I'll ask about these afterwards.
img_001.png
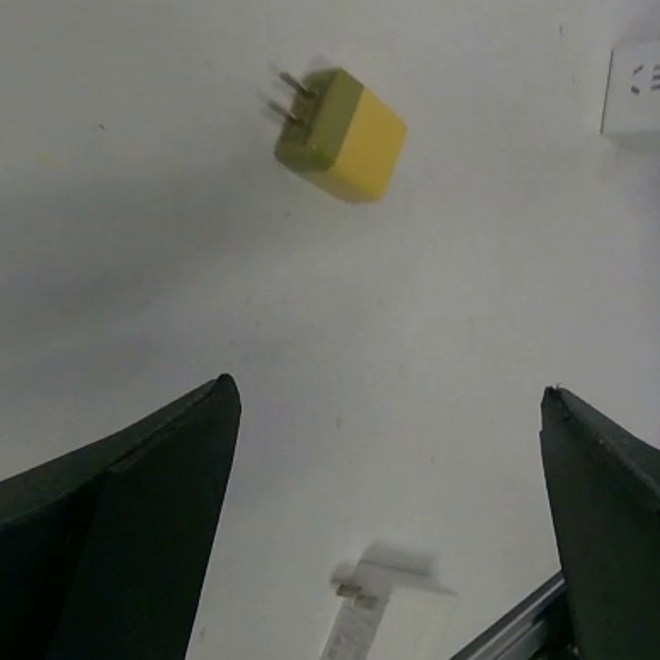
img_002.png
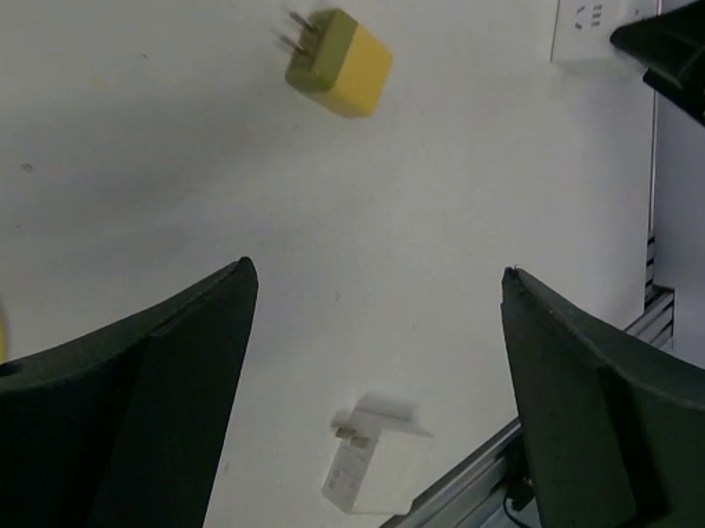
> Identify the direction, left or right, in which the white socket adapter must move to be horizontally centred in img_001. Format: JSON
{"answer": "left"}
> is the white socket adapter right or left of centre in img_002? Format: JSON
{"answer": "right"}
